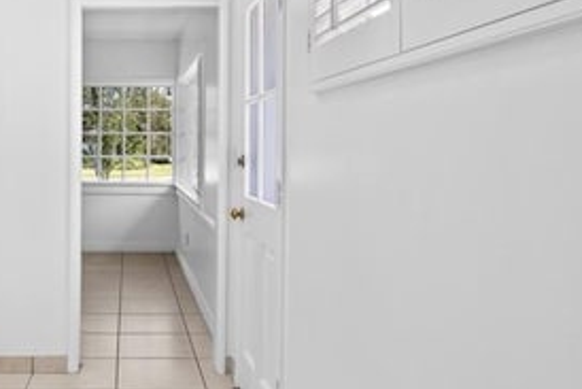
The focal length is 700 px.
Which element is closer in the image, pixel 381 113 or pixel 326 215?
pixel 381 113

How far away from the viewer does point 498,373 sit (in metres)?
1.21

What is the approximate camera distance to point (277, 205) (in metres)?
2.73

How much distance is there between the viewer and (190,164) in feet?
20.3

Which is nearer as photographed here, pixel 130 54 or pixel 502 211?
pixel 502 211

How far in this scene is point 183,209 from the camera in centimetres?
653

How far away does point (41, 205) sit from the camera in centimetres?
348

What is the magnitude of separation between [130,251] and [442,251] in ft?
20.1

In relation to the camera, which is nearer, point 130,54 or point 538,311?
point 538,311

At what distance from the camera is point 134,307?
5.01 meters

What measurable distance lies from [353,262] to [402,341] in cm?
32

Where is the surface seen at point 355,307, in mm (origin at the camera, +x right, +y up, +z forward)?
(147, -275, 1850)

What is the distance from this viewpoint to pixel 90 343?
4.09m

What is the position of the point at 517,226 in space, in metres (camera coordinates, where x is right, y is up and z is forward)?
(0.32, -0.04, 1.14)

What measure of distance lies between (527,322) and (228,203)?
261 centimetres

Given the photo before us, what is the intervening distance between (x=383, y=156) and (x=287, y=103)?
890mm

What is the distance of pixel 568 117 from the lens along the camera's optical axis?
1.01 metres

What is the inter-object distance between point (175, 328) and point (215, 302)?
0.78 metres

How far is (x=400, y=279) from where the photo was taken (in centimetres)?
157

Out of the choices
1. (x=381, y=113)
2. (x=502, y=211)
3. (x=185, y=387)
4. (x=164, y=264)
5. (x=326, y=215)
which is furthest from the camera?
(x=164, y=264)

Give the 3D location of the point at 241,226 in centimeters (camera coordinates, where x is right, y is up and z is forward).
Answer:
(-25, -15, 346)

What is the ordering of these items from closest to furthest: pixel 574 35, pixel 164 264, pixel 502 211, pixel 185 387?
pixel 574 35
pixel 502 211
pixel 185 387
pixel 164 264

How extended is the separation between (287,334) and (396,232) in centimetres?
105
